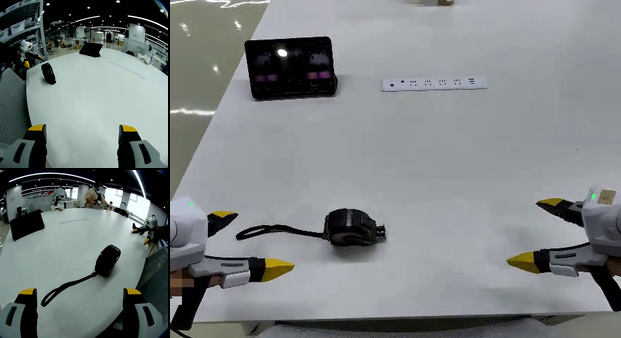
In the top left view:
- What's the straight distance from the spot at pixel (95, 42) over to the tape measure near (48, 73)? No need to be exact.
- around 217 in
- What's the straight distance from the spot at pixel (39, 90) over to the spot at pixel (77, 126)? No need to be exact.
- around 9 in
- What's the straight distance from the spot at pixel (74, 34) over to the spot at pixel (45, 79)? No need to be exact.
- around 249 in
- What's the straight distance from the spot at pixel (24, 96) over to the spot at pixel (134, 115)? No need to be exact.
- around 18 in
- what depth is the tape measure near (48, 73) at
No need to be exact.
- around 12 in
- Looking at this photo, what's the depth of the spot at pixel (24, 96)? No need to be exact.
- around 11 in
- What is the distance between the camera and the spot at pixel (134, 115)? No need to be exact.
- around 7 in
